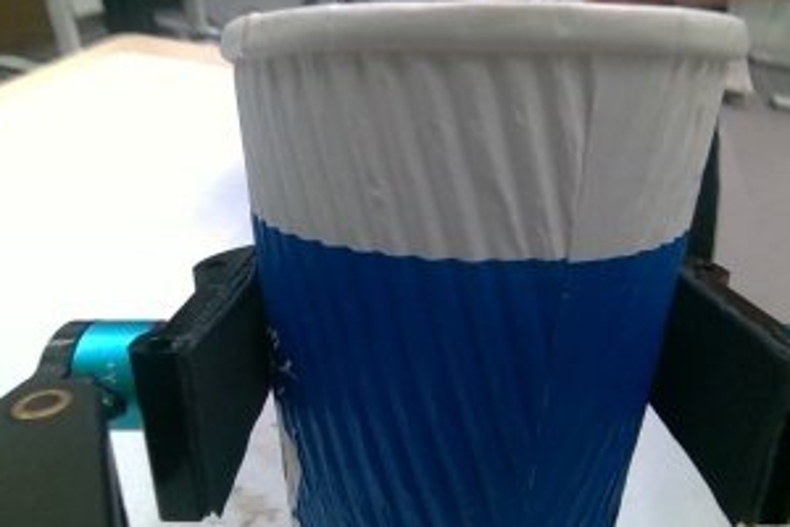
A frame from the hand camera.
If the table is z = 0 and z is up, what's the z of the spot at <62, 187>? 0.0 cm
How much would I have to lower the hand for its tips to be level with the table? 11.9 cm
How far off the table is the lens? 19.4 cm
